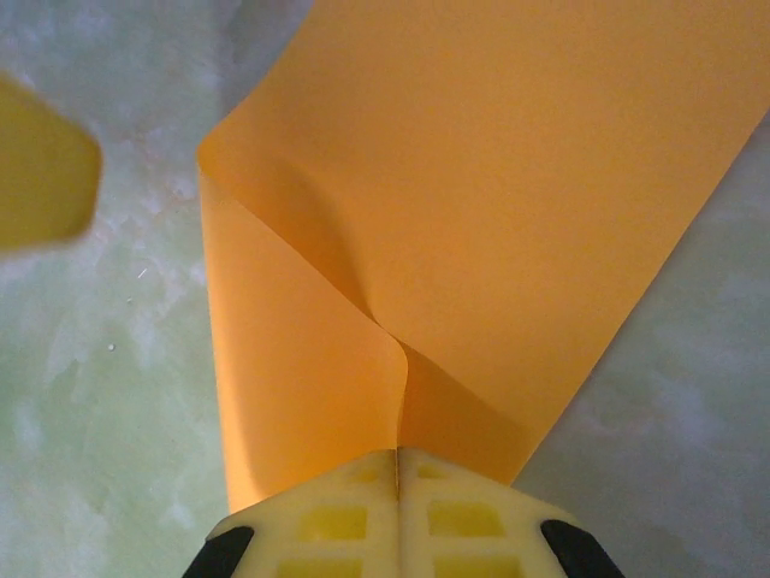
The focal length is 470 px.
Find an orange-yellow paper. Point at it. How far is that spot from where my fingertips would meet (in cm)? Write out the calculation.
Where the fingertips would meet: at (397, 473), depth: about 9.3 cm
Orange-yellow paper: at (452, 187), depth: about 10.0 cm
Forward = object depth - fingertip depth = 10.0 - 9.3 = 0.7 cm
Right of the fingertips: about 1.2 cm
Down from the fingertips: about -5.8 cm
Distance = sqrt(forward^2 + right^2 + down^2) = sqrt(0.7^2 + 1.2^2 + (-5.8)^2) = 6.0 cm
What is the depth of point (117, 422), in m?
0.12
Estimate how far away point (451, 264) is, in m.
0.10
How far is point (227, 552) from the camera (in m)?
0.06
